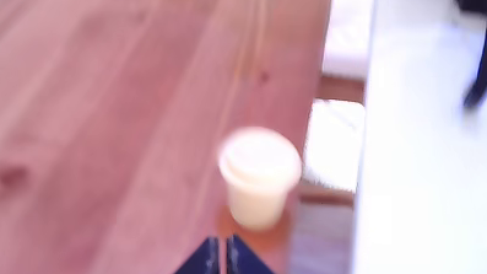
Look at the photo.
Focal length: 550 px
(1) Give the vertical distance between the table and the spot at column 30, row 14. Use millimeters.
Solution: Approx. 0 mm
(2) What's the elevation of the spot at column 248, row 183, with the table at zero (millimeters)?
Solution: Approx. 31 mm
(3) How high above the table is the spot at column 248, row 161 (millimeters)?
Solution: Approx. 35 mm
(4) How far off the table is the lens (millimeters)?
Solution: Approx. 215 mm
